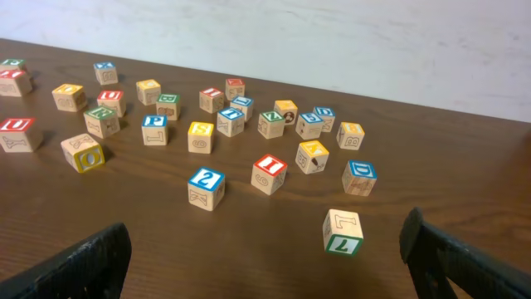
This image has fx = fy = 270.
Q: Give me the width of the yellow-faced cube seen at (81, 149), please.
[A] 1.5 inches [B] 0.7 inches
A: A
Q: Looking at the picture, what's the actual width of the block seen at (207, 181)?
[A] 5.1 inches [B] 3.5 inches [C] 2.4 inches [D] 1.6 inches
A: D
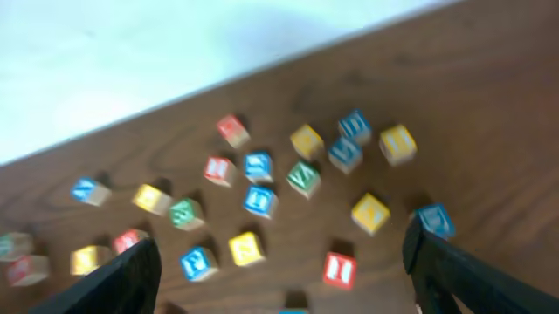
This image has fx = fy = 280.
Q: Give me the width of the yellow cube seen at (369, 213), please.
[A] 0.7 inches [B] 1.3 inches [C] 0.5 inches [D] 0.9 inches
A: B
